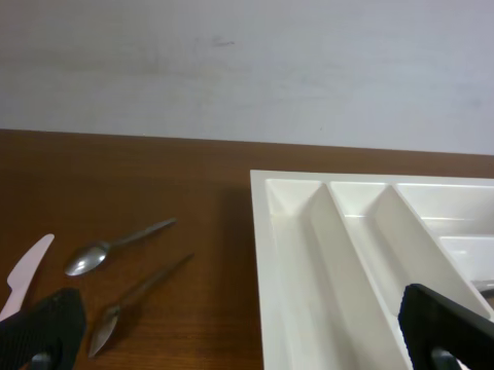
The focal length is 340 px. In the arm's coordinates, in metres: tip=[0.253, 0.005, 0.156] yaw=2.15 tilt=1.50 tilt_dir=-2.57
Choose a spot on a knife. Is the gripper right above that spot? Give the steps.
Knife: pixel (23, 276)
Spot straight below the gripper: below the picture
Gap right in the picture ≈ -0.201 m
Gap up in the picture ≈ 0.162 m
Picture right, in the arm's axes = (cos(yaw), sin(yaw)) = (cos(2.15), sin(2.15)) = (-0.547, 0.837)
Picture up, in the arm's axes = (-sin(yaw), cos(yaw)) = (-0.837, -0.547)
Move = gap right × picture right + gap up × picture up = -0.201 × (-0.547, 0.837) + 0.162 × (-0.837, -0.547) = (-0.026, -0.257) m
Target = tip + move = (0.253, 0.005) + (-0.026, -0.257) = (0.227, -0.252) m
Distance to move = √((-0.026)² + (-0.257)²) = 0.258 m
Lined up (within 0.02 m)? 0.258 ≥ 0.02, so no
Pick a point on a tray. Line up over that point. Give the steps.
Tray: pixel (316, 278)
Spot straight below the gripper: below the picture
Gap right in the picture ≈ 0.084 m
Gap up in the picture ≈ 0.185 m
Picture right, in the arm's axes = (cos(yaw), sin(yaw)) = (cos(2.15), sin(2.15)) = (-0.547, 0.837)
Picture up, in the arm's axes = (-sin(yaw), cos(yaw)) = (-0.837, -0.547)
Move = gap right × picture right + gap up × picture up = 0.084 × (-0.547, 0.837) + 0.185 × (-0.837, -0.547) = (-0.201, -0.031) m
Target = tip + move = (0.253, 0.005) + (-0.201, -0.031) = (0.052, -0.026) m
Distance to move = √((-0.201)² + (-0.031)²) = 0.203 m
Lined up before moving (within 0.02 m)? 0.203 ≥ 0.02, so no
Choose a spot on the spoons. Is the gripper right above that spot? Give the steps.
Spoons: pixel (91, 257)
Spot straight below the gripper: below the picture
Gap right in the picture ≈ -0.142 m
Gap up in the picture ≈ 0.180 m
Picture right, in the arm's axes = (cos(yaw), sin(yaw)) = (cos(2.15), sin(2.15)) = (-0.547, 0.837)
Picture up, in the arm's axes = (-sin(yaw), cos(yaw)) = (-0.837, -0.547)
Move = gap right × picture right + gap up × picture up = -0.142 × (-0.547, 0.837) + 0.180 × (-0.837, -0.547) = (-0.073, -0.217) m
Target = tip + move = (0.253, 0.005) + (-0.073, -0.217) = (0.180, -0.212) m
Distance to move = √((-0.073)² + (-0.217)²) = 0.229 m
Lined up (within 0.02 m)? 0.229 ≥ 0.02, so no
